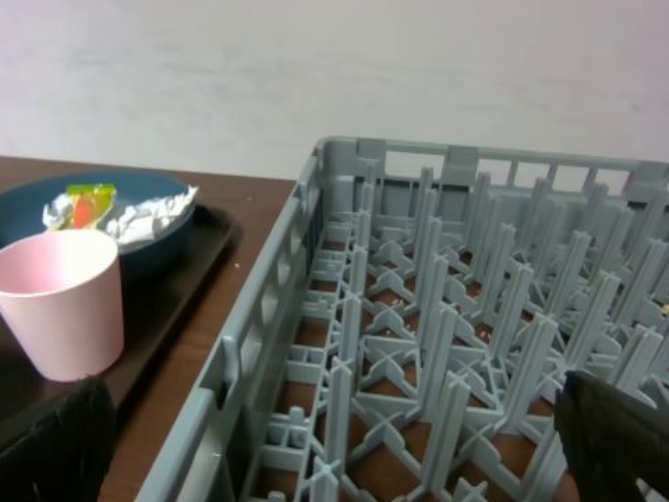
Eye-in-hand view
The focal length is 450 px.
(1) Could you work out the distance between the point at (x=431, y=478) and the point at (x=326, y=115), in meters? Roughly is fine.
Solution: 0.45 meters
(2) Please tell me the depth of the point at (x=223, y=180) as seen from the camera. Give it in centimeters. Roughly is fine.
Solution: 62 centimeters
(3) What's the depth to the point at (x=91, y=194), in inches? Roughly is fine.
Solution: 18 inches
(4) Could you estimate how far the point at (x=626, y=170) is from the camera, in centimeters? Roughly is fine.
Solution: 45 centimeters
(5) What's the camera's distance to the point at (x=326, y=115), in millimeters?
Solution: 576 millimeters
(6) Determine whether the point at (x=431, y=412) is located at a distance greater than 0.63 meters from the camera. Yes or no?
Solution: No
